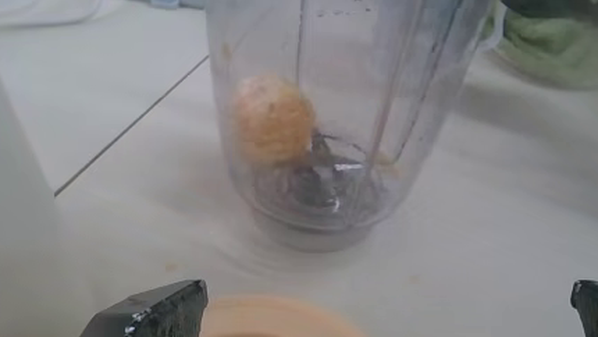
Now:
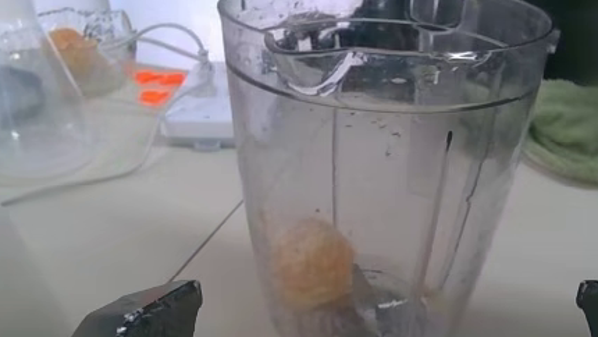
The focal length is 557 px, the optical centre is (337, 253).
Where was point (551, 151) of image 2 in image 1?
[517, 46]
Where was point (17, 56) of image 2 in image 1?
out of view
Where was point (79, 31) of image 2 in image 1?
out of view
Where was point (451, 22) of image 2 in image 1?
out of view
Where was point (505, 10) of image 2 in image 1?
out of view
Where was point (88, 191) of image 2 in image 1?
[35, 35]
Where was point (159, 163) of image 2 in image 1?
[112, 14]
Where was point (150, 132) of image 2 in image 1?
out of view
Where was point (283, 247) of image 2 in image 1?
[245, 94]
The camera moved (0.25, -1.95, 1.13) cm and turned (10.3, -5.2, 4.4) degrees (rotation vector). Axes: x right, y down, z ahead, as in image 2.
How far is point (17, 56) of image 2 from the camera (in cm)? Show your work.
In image 1: out of view, so can't triangulate
Depth by eye ~ 44.5 cm
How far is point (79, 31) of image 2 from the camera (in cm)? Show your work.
In image 1: out of view, so can't triangulate
Depth by eye ~ 65.9 cm
